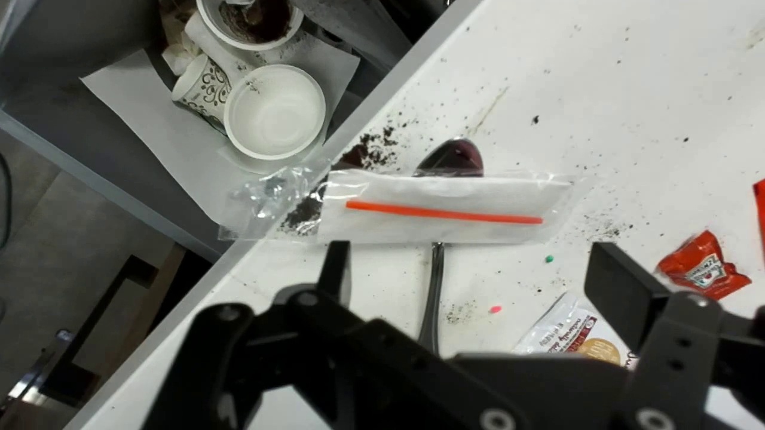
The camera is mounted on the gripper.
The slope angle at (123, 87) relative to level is 82°.
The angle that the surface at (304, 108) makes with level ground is 42°.
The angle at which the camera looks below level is 61°.
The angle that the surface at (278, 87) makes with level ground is 11°.
